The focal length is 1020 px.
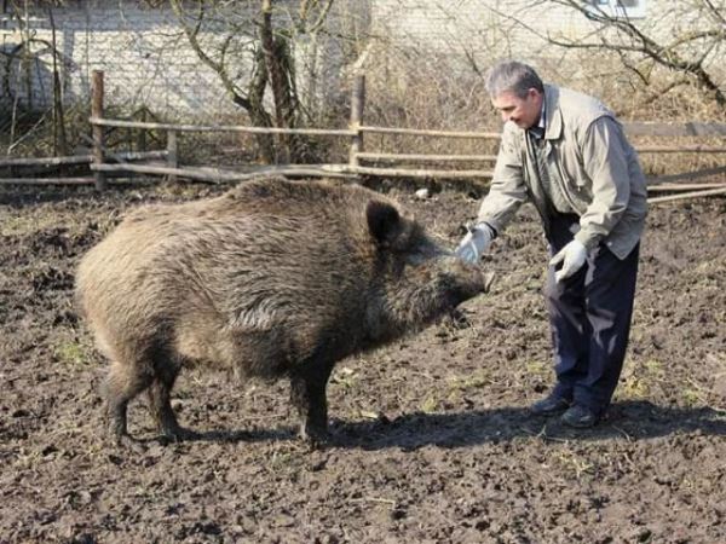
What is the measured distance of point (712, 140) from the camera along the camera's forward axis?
12469mm

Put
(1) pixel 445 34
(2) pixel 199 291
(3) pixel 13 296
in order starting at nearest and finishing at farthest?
(2) pixel 199 291 < (3) pixel 13 296 < (1) pixel 445 34

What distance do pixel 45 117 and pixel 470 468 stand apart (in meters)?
12.1

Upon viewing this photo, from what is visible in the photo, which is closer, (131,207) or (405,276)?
(405,276)

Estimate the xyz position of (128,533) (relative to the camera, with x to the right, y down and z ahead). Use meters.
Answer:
(-0.99, 1.10, 4.32)

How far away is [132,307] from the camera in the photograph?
16.2 ft

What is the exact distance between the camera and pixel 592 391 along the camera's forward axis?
5402mm

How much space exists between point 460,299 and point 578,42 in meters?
8.33

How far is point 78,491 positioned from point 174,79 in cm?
1429

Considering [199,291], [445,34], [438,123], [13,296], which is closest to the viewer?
[199,291]

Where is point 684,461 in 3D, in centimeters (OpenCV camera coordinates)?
(159, 94, 507)

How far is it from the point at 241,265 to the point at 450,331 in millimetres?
2546

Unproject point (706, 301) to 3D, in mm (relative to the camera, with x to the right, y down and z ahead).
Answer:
(2554, 221, 7629)

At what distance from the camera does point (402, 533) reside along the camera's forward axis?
14.4 ft

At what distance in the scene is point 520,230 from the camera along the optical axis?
10.4 meters

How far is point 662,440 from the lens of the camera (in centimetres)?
525

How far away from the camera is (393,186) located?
12.7 m

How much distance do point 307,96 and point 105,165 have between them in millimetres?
3248

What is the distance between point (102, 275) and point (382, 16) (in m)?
12.1

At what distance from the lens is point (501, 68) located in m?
4.88

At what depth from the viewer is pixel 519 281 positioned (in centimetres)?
845

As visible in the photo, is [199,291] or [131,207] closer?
[199,291]

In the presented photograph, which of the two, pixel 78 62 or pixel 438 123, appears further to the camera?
pixel 78 62
